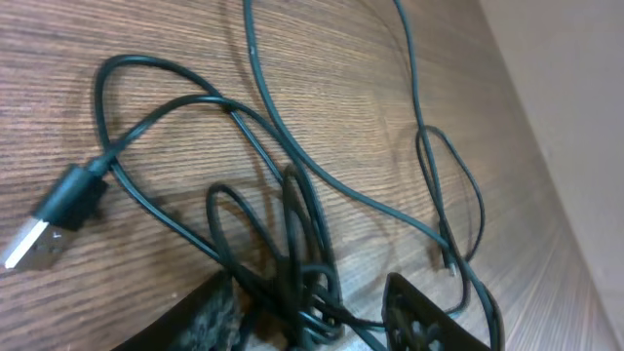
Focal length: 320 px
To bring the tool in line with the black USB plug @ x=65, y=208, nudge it left.
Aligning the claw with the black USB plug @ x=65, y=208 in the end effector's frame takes 70 mm to the left and 24 mm up.
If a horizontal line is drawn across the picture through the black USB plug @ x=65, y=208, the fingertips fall below it.
